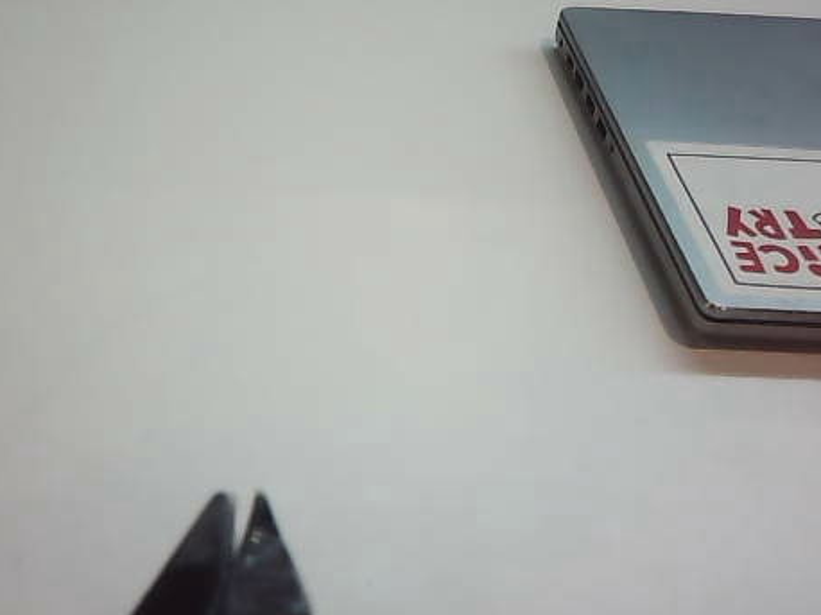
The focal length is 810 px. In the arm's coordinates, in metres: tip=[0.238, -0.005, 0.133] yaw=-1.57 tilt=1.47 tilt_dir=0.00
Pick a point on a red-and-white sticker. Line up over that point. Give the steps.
Red-and-white sticker: pixel (780, 217)
Where the gripper would land: below the picture
Error right in the picture ≈ 0.185 m
Error up in the picture ≈ 0.197 m
Picture right, in the arm's axes = (cos(yaw), sin(yaw)) = (cos(-1.57), sin(-1.57)) = (0.001, -1.000)
Picture up, in the arm's axes = (-sin(yaw), cos(yaw)) = (1.000, 0.001)
Move = error right * picture right + error up * picture up = 0.185 * (0.001, -1.000) + 0.197 * (1.000, 0.001) = (0.197, -0.185) m
Target = tip + move = (0.238, -0.005) + (0.197, -0.185) = (0.435, -0.190) m
Distance to move = sqrt(0.197^2 + (-0.185)^2) = 0.270 m
Already lined up (within 0.02 m)? 0.270 >= 0.02, so no
